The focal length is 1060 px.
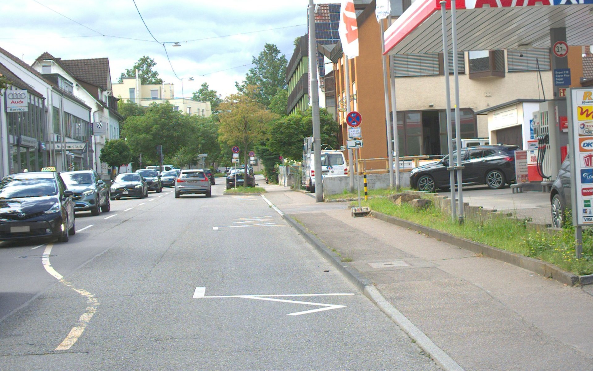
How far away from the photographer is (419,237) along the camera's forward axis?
1977 cm

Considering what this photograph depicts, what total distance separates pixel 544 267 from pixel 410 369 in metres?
4.74

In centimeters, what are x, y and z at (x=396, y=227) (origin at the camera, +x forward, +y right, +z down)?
(2280, 219, 98)

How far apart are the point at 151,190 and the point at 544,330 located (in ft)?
161

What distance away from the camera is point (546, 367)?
7860 mm

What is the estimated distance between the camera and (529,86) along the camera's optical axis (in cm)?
5131

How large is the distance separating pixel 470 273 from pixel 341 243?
630 cm

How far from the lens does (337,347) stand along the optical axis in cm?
914

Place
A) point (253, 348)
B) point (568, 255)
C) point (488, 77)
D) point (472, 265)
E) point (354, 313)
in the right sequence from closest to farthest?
1. point (253, 348)
2. point (354, 313)
3. point (568, 255)
4. point (472, 265)
5. point (488, 77)

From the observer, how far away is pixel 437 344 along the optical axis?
9094mm

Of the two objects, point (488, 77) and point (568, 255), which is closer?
point (568, 255)

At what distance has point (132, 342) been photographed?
9518 millimetres

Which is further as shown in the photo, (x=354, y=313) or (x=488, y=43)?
(x=488, y=43)

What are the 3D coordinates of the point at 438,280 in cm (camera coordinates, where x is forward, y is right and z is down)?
(1297, 176, 120)

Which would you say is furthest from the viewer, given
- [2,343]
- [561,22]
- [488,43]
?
[488,43]

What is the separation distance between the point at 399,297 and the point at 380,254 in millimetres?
5092

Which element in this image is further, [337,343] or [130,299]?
[130,299]

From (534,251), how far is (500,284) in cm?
126

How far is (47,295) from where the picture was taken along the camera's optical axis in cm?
1334

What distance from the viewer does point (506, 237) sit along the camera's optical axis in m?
15.4

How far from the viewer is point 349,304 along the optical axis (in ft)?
39.3

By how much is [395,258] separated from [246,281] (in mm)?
2728

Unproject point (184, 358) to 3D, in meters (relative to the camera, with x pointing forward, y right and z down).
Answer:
(8.72, -0.91, 1.45)
